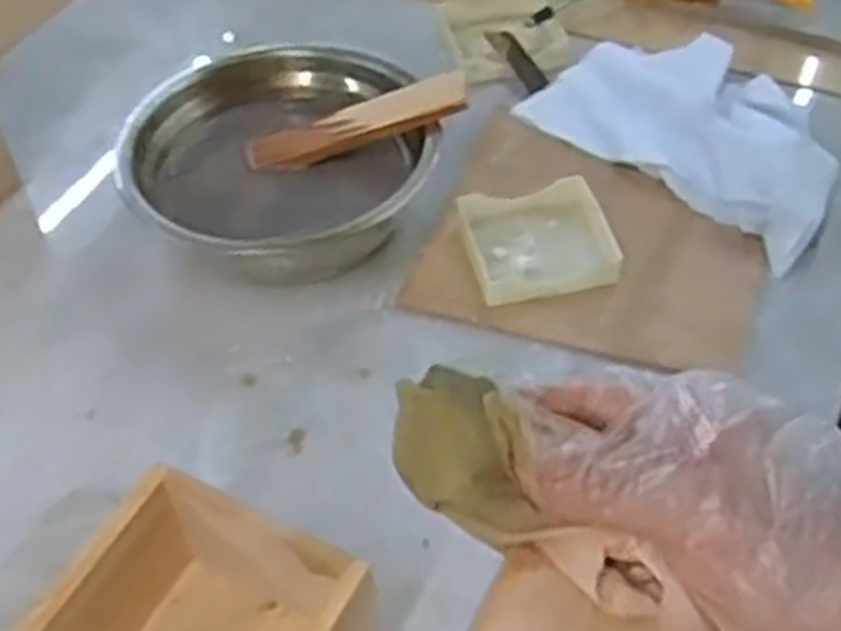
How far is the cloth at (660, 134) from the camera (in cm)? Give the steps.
Opposite edges: (568, 66), (822, 223)
Real span ≈ 17.6 cm
Span in pixels = √((822 - 568)² + (223 - 66)²) = 299 px
Focal length ≈ 1090 px
Distance from the camera = focal length × real span / span in pixels = 1090 × 17.6 / 299 = 64.2 cm
